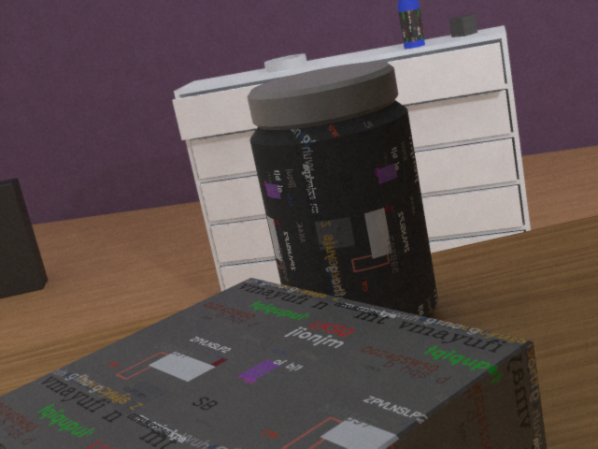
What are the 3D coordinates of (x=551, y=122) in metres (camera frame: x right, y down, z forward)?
(0.947, -0.383, 3.161)

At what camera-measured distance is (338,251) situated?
1.108 feet

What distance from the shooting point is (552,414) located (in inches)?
10.97

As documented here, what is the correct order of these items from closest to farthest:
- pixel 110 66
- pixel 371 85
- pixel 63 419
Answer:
pixel 63 419, pixel 371 85, pixel 110 66

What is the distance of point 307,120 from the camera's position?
326 mm

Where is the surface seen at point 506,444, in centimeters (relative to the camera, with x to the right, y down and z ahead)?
(5.6, 6.0, 22.9)

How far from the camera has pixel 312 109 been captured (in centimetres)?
32.4

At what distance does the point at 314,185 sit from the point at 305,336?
0.083 meters

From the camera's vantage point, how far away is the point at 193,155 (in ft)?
7.162

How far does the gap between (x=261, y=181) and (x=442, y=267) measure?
0.398 ft

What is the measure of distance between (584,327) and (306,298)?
4.62 inches

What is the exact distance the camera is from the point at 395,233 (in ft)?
1.119

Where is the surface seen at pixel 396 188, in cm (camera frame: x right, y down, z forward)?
(3.9, -1.4, 33.9)

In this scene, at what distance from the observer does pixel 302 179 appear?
332mm

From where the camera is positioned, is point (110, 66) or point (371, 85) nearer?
point (371, 85)

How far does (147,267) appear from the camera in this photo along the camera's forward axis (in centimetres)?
279.6

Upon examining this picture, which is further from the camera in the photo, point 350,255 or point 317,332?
point 350,255

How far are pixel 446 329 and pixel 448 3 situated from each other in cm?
301.7

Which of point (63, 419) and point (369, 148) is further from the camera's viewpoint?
point (369, 148)

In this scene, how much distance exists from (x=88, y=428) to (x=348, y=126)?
15.3 centimetres

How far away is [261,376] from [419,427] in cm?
5.7

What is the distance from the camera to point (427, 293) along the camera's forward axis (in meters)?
0.358

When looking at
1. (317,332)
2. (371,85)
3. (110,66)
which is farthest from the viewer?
(110,66)
